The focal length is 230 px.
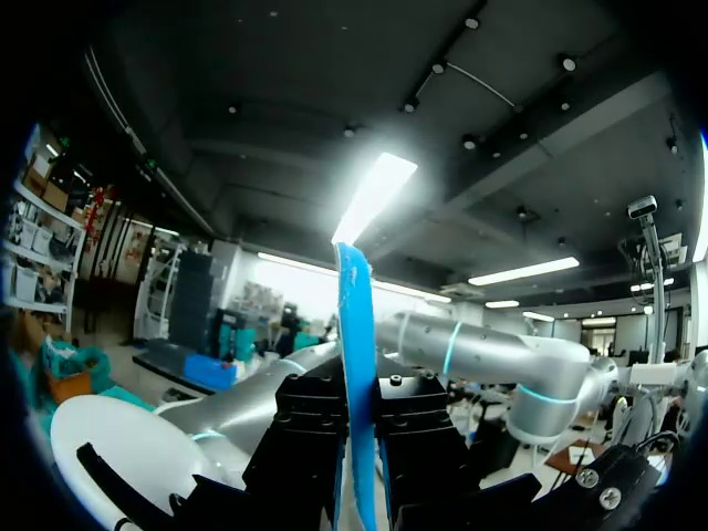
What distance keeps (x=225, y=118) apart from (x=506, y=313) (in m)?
7.262

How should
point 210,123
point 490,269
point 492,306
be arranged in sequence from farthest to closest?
point 492,306 → point 490,269 → point 210,123

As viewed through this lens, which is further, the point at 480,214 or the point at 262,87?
the point at 480,214

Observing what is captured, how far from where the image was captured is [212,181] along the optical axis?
3467 mm

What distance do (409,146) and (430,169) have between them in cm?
39.7

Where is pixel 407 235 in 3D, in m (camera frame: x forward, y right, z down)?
(3.319, 0.676, -0.537)

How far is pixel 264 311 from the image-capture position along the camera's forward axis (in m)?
4.566

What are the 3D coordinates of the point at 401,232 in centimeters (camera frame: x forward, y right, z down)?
(342.6, 59.7, -58.6)

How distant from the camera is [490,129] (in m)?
1.599

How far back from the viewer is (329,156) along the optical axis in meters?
2.581

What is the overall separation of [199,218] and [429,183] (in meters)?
4.178

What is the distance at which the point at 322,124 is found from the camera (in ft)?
6.876

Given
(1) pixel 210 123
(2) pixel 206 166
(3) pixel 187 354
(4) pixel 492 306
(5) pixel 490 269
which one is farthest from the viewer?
(4) pixel 492 306

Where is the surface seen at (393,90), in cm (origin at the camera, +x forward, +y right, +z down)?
(153.5, 27.5, -154.8)

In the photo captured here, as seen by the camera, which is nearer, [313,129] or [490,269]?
[313,129]

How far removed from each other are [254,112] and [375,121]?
135.2 cm

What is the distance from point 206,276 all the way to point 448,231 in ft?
10.612

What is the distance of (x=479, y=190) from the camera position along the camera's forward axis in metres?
2.020

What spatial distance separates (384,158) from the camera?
5.043 feet

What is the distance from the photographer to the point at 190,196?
10.358 ft

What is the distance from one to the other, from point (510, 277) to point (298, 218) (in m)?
3.974

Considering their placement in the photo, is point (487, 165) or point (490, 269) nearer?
point (487, 165)

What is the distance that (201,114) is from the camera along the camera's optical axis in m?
1.894
